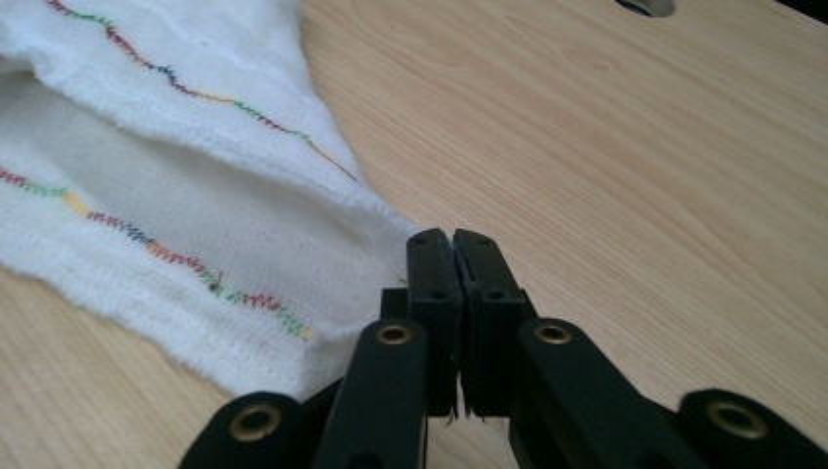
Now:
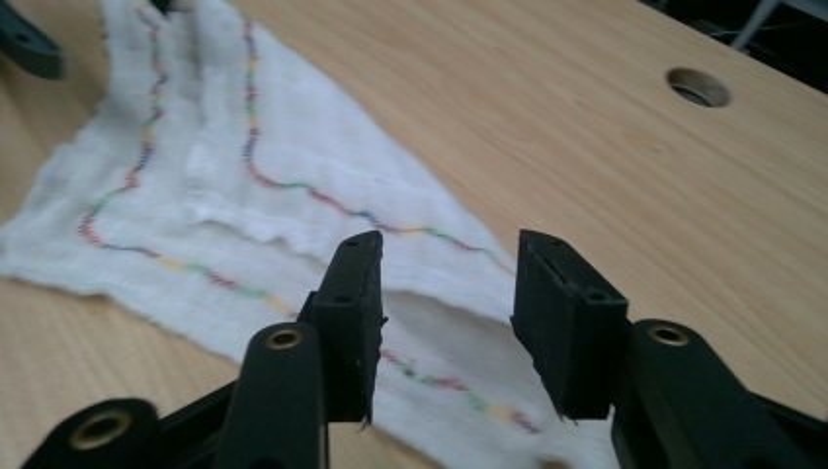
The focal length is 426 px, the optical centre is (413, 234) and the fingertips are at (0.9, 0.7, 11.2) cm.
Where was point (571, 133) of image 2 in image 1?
[505, 54]
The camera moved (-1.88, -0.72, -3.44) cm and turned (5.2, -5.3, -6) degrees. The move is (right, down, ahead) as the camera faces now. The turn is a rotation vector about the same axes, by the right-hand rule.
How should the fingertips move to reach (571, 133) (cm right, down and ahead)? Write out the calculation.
Match in image 1: (505, 54)
Lens distortion: small
Corrected for the turn = (505, 54) rotated by (-5.2, 5.3, 6) degrees = (560, 106)
Parallax in y = 106 - 133 = -27 px
Pixels from centre = 106 - 234 = -128 px
Depth = (focal length · move down - pixels from centre · move ahead) / parallax = (426 · (-0.72) - (-128) · (-3.44)) / (-27) = (-306.72 - 440.32) / (-27) = -747.04 / (-27) = 27.7 cm
Right of the camera = (x - centre x) · depth / focal length = (571 - 413) · 27.7 / 426 = 10.3 cm
Down from the camera = (y - centre y) · depth / focal length = (133 - 234) · 27.7 / 426 = -6.6 cm
Offset = (right, down, depth) - fingertips = (10.3, -6.6, 27.7) - (0.9, 0.7, 11.2) = (9.4, -7.3, 16.5) cm
Would the fingertips close on that exact spot? no
